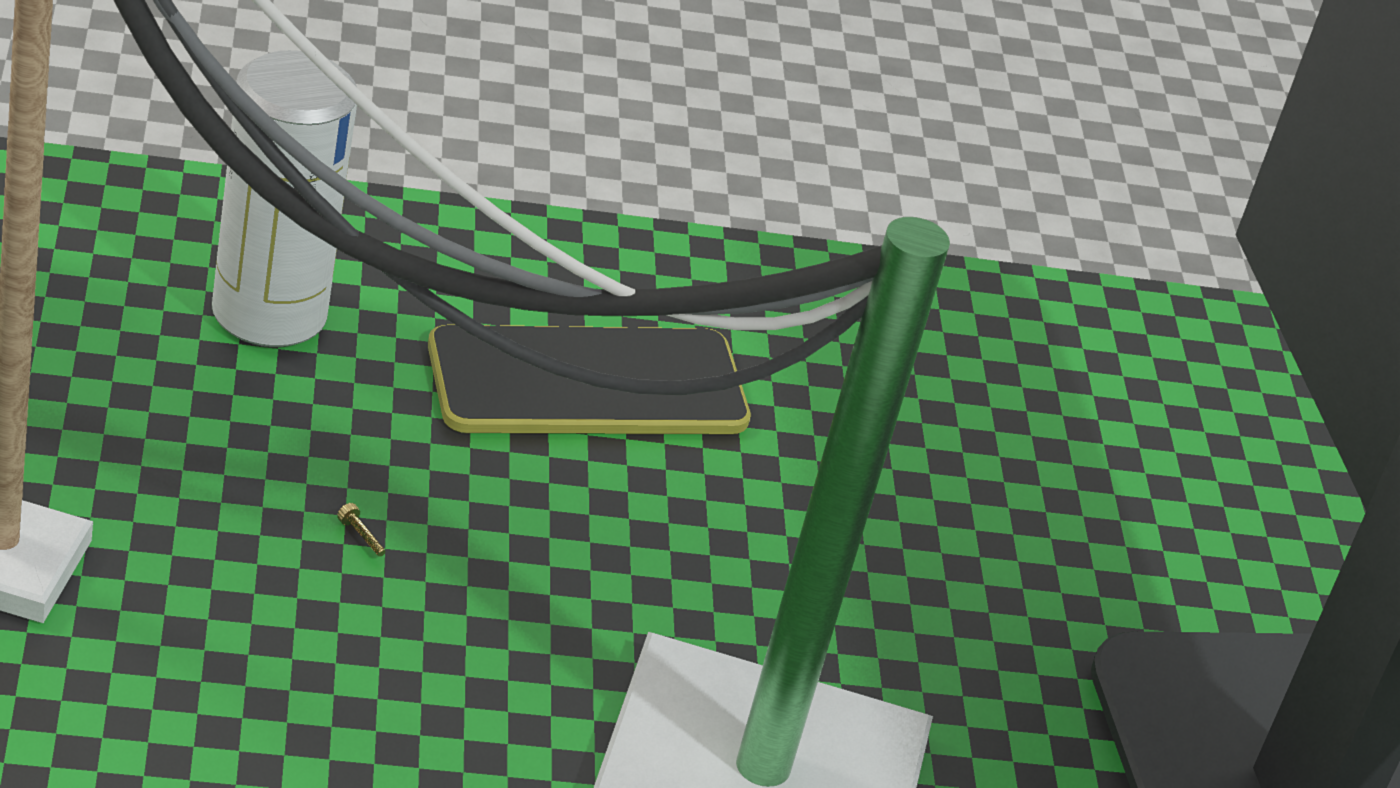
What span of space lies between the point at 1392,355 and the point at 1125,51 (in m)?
1.967

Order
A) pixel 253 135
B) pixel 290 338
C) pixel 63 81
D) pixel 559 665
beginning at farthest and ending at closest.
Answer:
pixel 63 81, pixel 290 338, pixel 559 665, pixel 253 135

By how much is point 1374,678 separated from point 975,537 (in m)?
0.248

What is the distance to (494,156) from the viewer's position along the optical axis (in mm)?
2833

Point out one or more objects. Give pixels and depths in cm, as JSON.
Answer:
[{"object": "can", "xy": [258, 239], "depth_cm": 136.4}, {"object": "phone", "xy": [569, 406], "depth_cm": 140.2}]

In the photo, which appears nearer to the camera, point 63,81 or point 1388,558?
point 1388,558

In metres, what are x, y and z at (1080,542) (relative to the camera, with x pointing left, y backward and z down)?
(-0.175, -1.409, 0.068)

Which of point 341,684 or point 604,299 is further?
point 341,684

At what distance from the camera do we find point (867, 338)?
1092 millimetres

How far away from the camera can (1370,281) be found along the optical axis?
4.165ft

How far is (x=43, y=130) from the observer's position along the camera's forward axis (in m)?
1.128

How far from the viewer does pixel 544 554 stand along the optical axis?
133.6cm

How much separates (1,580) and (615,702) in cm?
25.5

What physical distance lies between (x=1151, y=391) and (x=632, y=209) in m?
1.345

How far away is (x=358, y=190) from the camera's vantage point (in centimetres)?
111.3

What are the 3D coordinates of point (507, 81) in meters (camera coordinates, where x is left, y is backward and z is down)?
(0.184, -2.929, -0.298)

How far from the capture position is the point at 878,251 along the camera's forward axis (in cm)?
107.7

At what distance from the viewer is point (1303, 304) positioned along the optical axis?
1.331 meters
